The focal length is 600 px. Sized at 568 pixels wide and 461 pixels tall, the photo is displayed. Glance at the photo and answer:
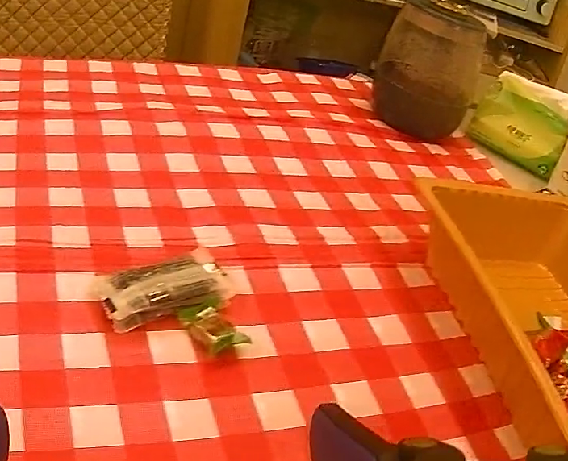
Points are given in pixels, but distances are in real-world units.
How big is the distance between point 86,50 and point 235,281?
965mm

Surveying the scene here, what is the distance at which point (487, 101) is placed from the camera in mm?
774

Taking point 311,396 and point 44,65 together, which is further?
point 44,65

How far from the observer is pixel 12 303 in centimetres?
35.9

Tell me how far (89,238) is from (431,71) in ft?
1.496

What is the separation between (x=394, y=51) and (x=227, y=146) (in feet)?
0.858

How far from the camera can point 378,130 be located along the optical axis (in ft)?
2.373

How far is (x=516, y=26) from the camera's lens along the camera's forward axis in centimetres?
142.5

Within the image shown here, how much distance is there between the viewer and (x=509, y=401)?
39.7 cm

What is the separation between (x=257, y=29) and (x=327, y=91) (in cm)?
80.6

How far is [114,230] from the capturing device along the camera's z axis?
1.458ft

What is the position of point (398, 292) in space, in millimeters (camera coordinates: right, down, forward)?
(93, 48, 479)

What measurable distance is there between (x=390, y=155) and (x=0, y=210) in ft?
1.385

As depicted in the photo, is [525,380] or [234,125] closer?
[525,380]

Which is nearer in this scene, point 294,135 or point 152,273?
point 152,273

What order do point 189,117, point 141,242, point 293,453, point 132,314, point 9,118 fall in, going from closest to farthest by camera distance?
1. point 293,453
2. point 132,314
3. point 141,242
4. point 9,118
5. point 189,117

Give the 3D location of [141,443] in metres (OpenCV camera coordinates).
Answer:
(-0.075, 0.117, 0.308)

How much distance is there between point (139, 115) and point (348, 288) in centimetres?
28.8

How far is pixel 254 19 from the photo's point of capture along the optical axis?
148.9cm

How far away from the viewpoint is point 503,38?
141.9 cm

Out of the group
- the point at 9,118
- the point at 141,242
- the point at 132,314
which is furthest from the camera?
the point at 9,118

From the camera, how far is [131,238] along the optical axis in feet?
1.450

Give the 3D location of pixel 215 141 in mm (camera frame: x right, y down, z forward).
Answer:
(-67, -89, 593)
